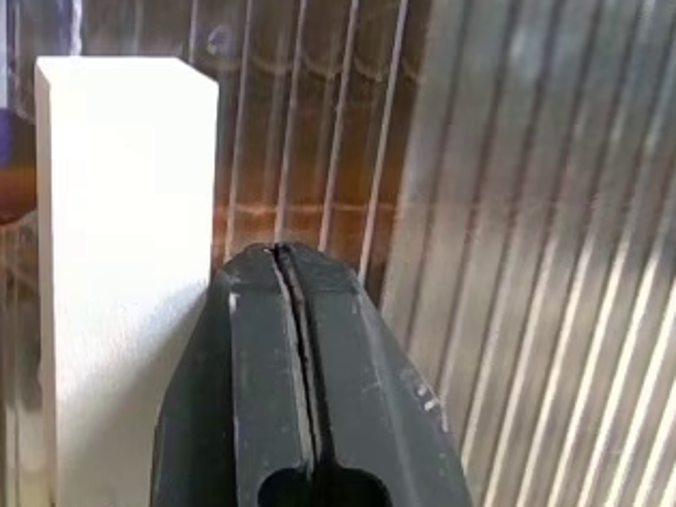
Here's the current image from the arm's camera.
- From this vantage point, how far off is the white block handle at (x=127, y=252)?
- About 9.0 cm
- Ranking pixel (x=606, y=155) and pixel (x=232, y=402) by distance from the camera, which comes out farther?
- Pixel (x=606, y=155)
- checking depth order, pixel (x=563, y=1) or pixel (x=97, y=218) nearer the camera?
- Pixel (x=97, y=218)
